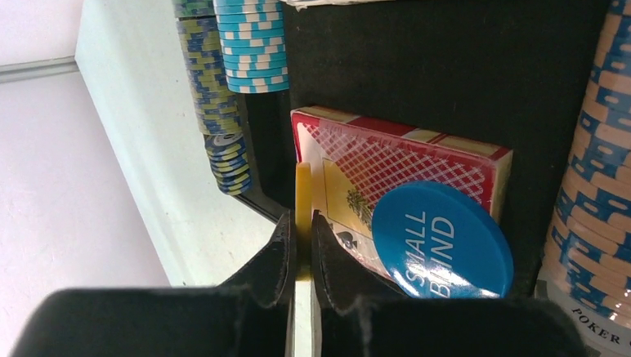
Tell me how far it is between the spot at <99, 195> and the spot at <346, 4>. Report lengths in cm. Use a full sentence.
The straight-line distance between the spot at <99, 195> and the spot at <346, 4> is 93.1 centimeters.

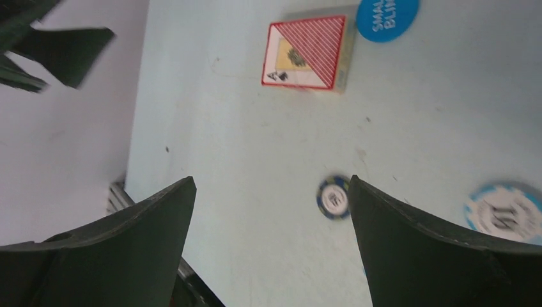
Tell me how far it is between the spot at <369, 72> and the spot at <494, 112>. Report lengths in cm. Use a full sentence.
The straight-line distance between the spot at <369, 72> and the spot at <494, 112> is 9.6 centimeters.

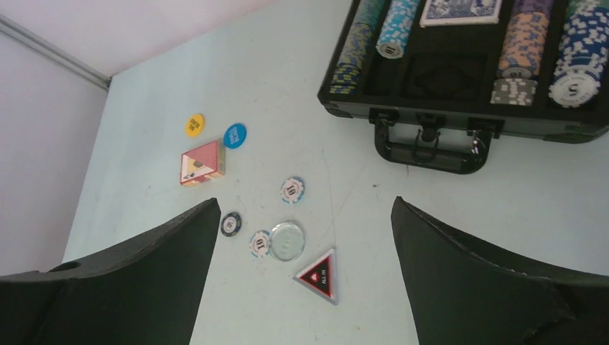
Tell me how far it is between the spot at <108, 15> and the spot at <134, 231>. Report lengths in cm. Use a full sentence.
The straight-line distance between the spot at <108, 15> and the spot at <134, 231> is 50.8 centimeters.

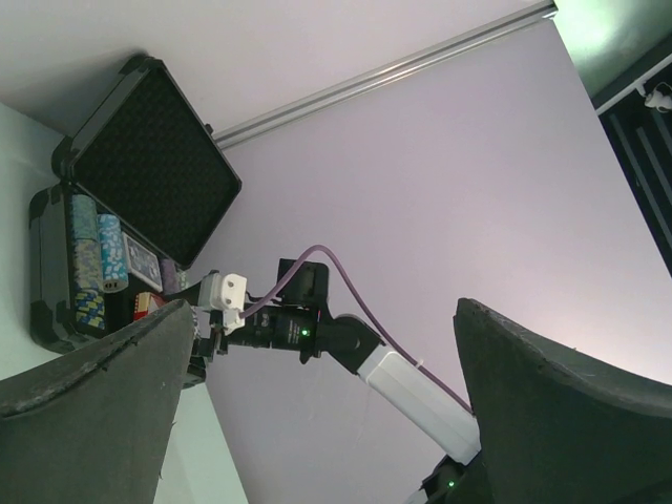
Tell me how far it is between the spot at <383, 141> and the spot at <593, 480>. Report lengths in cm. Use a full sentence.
The straight-line distance between the spot at <383, 141> and the spot at <593, 480> is 90.6 centimeters.

